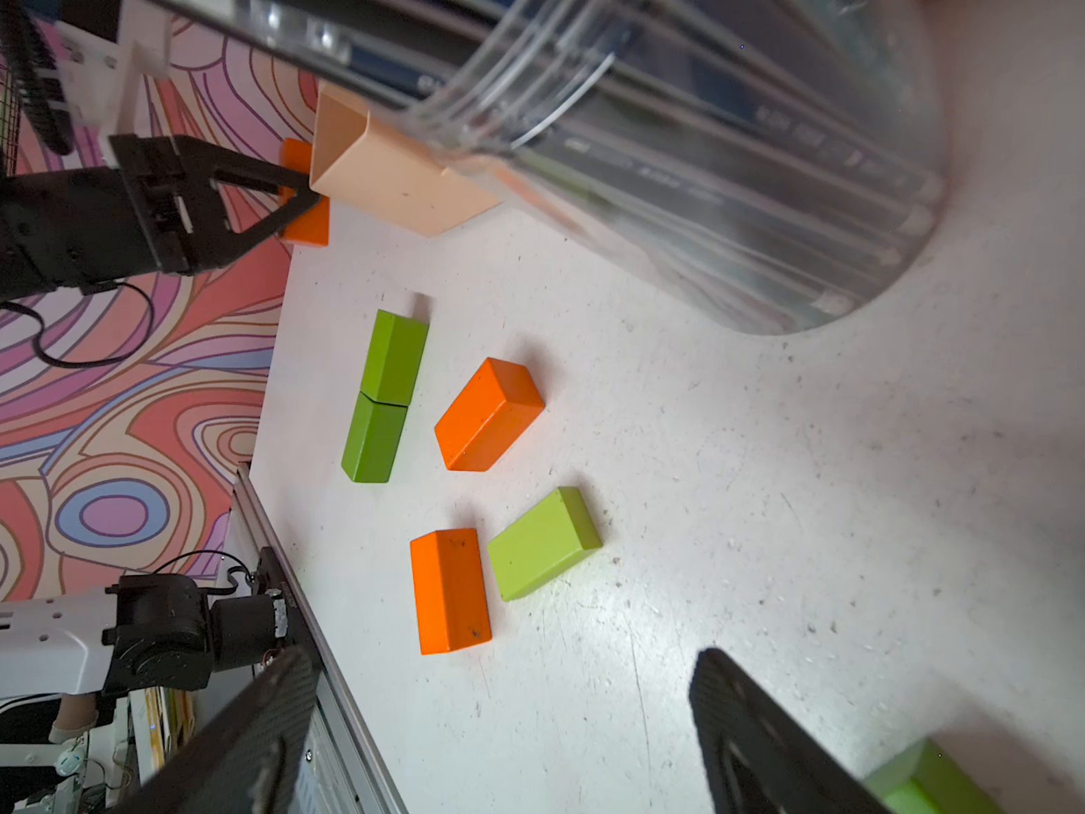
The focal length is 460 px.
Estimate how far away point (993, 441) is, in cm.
12.6
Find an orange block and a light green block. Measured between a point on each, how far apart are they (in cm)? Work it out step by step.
Orange block: at (498, 404), depth ≈ 23.6 cm
Light green block: at (549, 539), depth ≈ 22.0 cm
Gap in the image plane ≈ 6.5 cm
Depth gap = 23.6 - 22.0 = 1.6 cm
Distance = sqrt(gap in the image plane^2 + depth gap^2) = sqrt(6.5^2 + 1.6^2) = 6.7 cm
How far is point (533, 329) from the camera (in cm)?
26.5
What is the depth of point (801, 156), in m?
0.10
